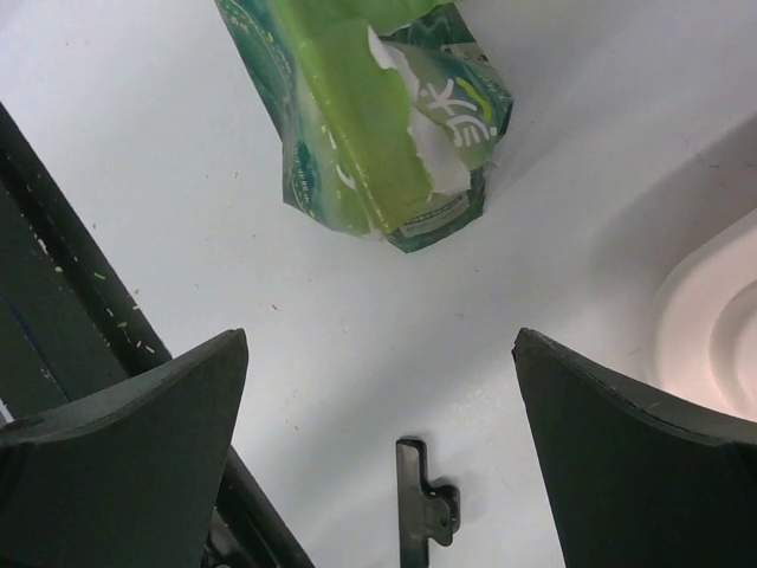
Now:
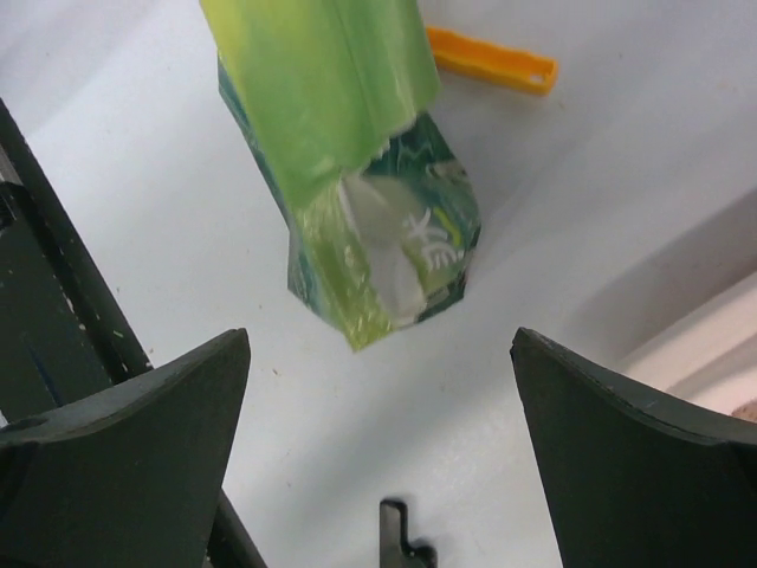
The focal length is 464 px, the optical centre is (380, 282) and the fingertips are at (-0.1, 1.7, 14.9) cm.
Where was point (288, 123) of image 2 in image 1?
out of view
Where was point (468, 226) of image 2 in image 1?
[500, 99]
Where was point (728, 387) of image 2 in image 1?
out of view
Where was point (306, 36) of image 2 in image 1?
out of view
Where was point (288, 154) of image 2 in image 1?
out of view
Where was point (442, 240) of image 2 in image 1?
[471, 113]
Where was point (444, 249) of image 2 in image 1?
[473, 122]
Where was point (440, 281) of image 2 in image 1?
[470, 160]
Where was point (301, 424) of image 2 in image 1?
[305, 362]
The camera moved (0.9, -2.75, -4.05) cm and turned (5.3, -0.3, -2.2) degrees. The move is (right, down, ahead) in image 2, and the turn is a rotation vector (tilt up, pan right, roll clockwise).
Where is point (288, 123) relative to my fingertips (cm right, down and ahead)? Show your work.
In image 1: out of view, so can't triangulate
Estimated depth ≈ 16.9 cm
Right of the camera = (x - centre x) * depth / focal length = (288 - 380) * 16.9 / 464 = -3.4 cm
Down from the camera = (y - centre y) * depth / focal length = (123 - 282) * 16.9 / 464 = -5.8 cm
Offset = (right, down, depth) - fingertips = (-3.4, -5.8, 16.9) - (-0.1, 1.7, 14.9) = (-3.3, -7.5, 2.0) cm
Would closing now pinch that exact spot? no
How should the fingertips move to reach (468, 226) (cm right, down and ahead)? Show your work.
In image 1: (500, 99)
Lens distortion: small
With the camera's turn undone = (500, 99) rotated by (-5.3, 0.3, 2.2) degrees = (505, 151)
Disparity in y = 151 - 226 = -75 px
Pixels from centre = 151 - 282 = -131 px
Depth = (focal length * move down - pixels from centre * move ahead) / disparity = (464 * (-2.75) - (-131) * (-4.05)) / (-75) = (-1276 - 530.55) / (-75) = -1806.55 / (-75) = 24.1 cm
Right of the camera = (x - centre x) * depth / focal length = (468 - 380) * 24.1 / 464 = 4.6 cm
Down from the camera = (y - centre y) * depth / focal length = (226 - 282) * 24.1 / 464 = -2.9 cm
Offset = (right, down, depth) - fingertips = (4.6, -2.9, 24.1) - (-0.1, 1.7, 14.9) = (4.7, -4.6, 9.2) cm
Would closing now pinch that exact spot? no
